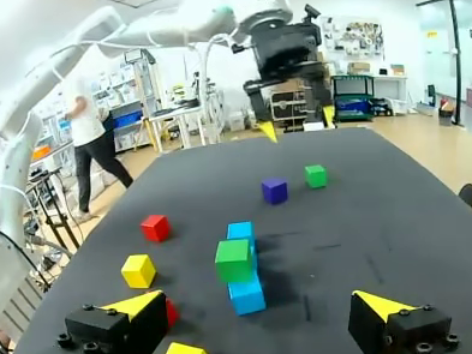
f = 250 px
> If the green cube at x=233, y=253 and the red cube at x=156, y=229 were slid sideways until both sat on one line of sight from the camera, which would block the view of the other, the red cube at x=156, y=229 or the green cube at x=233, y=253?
the green cube
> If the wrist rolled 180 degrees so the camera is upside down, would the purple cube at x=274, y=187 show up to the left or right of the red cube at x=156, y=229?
left
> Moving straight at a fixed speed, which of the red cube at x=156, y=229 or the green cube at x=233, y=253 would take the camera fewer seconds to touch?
the green cube
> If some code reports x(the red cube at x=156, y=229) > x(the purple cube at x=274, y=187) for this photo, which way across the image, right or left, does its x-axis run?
left
